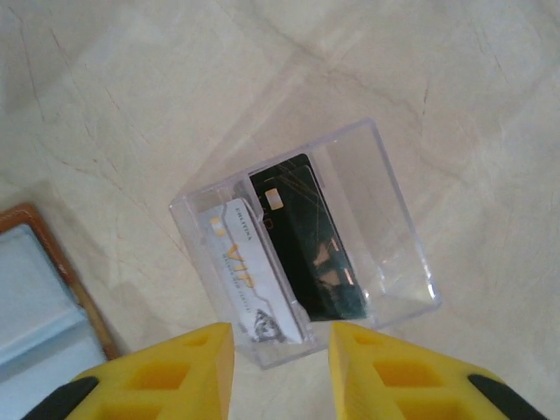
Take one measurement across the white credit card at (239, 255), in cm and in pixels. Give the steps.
True size ≈ 8.5 cm
Endpoints: (218, 205), (276, 340)
Size in pixels = √((276 - 218)² + (340 - 205)²) = 147 px
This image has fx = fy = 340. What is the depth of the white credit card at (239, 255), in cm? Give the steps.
Distance from the camera = focal length · true size / size in pixels = 340 · 8.5 / 147 = 19.7 cm
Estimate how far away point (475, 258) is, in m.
0.24
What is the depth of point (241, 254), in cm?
19.3
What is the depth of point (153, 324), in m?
0.22
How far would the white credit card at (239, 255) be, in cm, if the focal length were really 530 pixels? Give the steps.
Distance from the camera = focal length · true size / size in pixels = 530 · 8.5 / 147 = 30.6 cm
